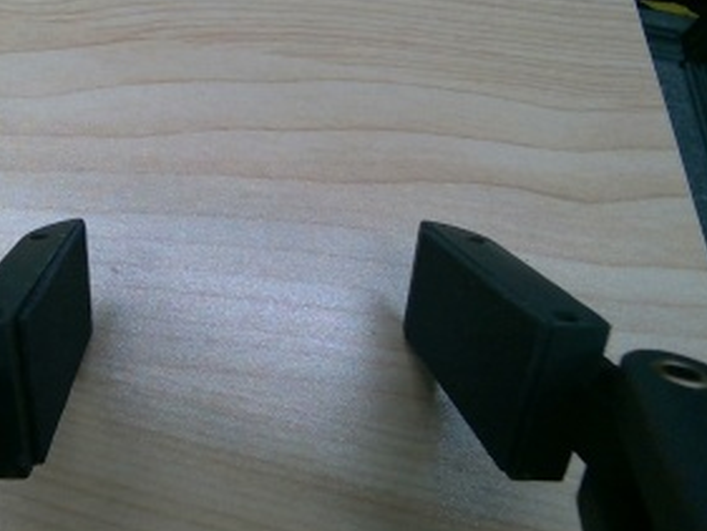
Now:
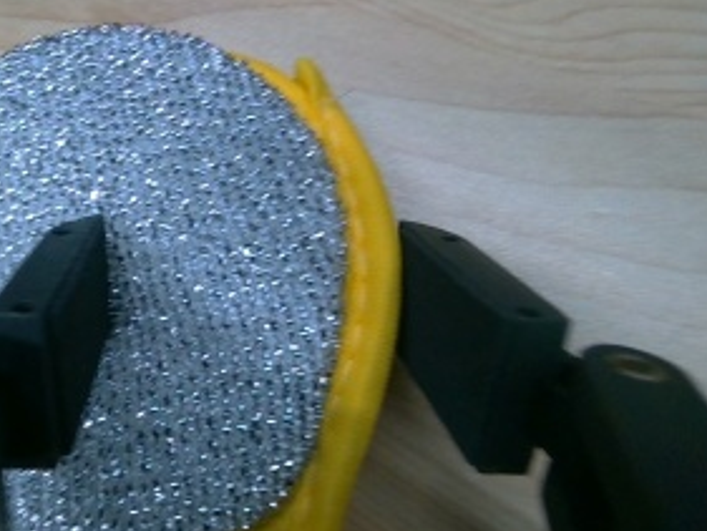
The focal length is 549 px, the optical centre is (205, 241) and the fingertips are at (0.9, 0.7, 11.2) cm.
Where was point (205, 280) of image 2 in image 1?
out of view
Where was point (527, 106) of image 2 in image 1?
[24, 48]
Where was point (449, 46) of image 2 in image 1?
out of view
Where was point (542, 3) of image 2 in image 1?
out of view
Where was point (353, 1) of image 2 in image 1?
out of view
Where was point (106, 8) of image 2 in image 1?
out of view
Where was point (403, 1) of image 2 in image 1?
out of view
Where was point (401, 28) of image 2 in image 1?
out of view
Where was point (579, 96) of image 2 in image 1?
[64, 36]
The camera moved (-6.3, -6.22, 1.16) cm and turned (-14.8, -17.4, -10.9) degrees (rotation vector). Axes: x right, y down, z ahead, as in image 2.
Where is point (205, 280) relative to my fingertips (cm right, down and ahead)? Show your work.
Match in image 1: out of view, so can't triangulate
Depth ≈ 9.7 cm
Right of the camera = (x - centre x) · depth / focal length = (205 - 205) · 9.7 / 549 = 0.0 cm
Down from the camera = (y - centre y) · depth / focal length = (280 - 241) · 9.7 / 549 = 0.7 cm
Offset = (right, down, depth) - fingertips = (0.0, 0.7, 9.7) - (0.9, 0.7, 11.2) = (-0.9, 0.0, -1.5) cm
Between the fingers? yes
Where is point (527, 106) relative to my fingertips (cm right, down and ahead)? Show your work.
Match in image 1: (24, 48)
Lens distortion: small
Without the rotation = (24, 48) rotated by (14.8, 17.4, 10.9) degrees = (241, -137)
Shift in x = 241 - 527 = -286 px
Pixels from centre = 241 - 205 = 36 px
Depth = (focal length · move right - pixels from centre · move ahead) / shift = (549 · (-6.3) - 36 · 1.16) / (-286) = (-3458.7 - 41.76) / (-286) = -3500.46 / (-286) = 12.2 cm
Right of the camera = (x - centre x) · depth / focal length = (527 - 205) · 12.2 / 549 = 7.2 cm
Down from the camera = (y - centre y) · depth / focal length = (106 - 241) · 12.2 / 549 = -3.0 cm
Offset = (right, down, depth) - fingertips = (7.2, -3.0, 12.2) - (0.9, 0.7, 11.2) = (6.3, -3.7, 1.0) cm
Between the fingers? no
